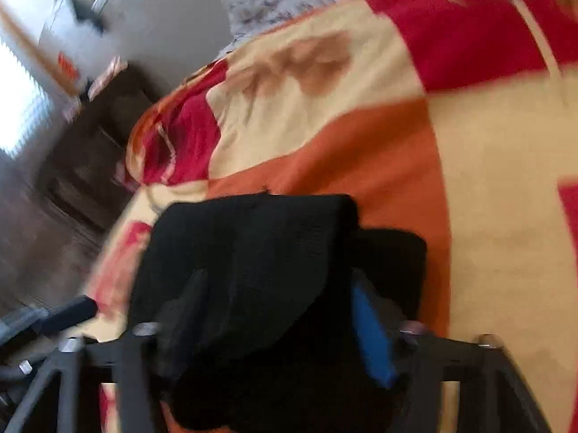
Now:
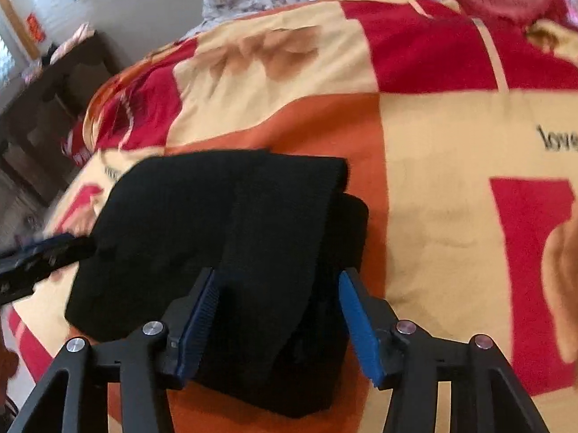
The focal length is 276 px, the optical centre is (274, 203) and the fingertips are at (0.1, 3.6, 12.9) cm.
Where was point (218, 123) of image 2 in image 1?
[260, 149]
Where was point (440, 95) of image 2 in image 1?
[490, 91]
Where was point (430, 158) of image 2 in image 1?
[490, 166]
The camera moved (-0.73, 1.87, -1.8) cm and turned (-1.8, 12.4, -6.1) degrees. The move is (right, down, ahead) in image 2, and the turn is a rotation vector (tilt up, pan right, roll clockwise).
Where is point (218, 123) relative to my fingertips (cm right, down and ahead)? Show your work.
Match in image 1: (260, 149)
Lens distortion: too large to triangulate
Estimated depth ≈ 29.4 cm
Right of the camera ≈ -6.2 cm
Down from the camera ≈ -8.9 cm
Offset = (right, down, depth) - fingertips = (-6.2, -8.9, 29.4) - (0.1, 3.6, 12.9) = (-6.3, -12.5, 16.5) cm
If I closed now, would that point be between the fingertips? no
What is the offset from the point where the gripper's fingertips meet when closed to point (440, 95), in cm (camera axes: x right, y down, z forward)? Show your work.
Match in image 1: (490, 91)
Lens distortion: too large to triangulate
Estimated depth ≈ 20.5 cm
Right of the camera ≈ 15.2 cm
Down from the camera ≈ -9.8 cm
Offset = (right, down, depth) - fingertips = (15.2, -9.8, 20.5) - (0.1, 3.6, 12.9) = (15.1, -13.4, 7.6) cm
If I closed now, would that point be between the fingertips? no
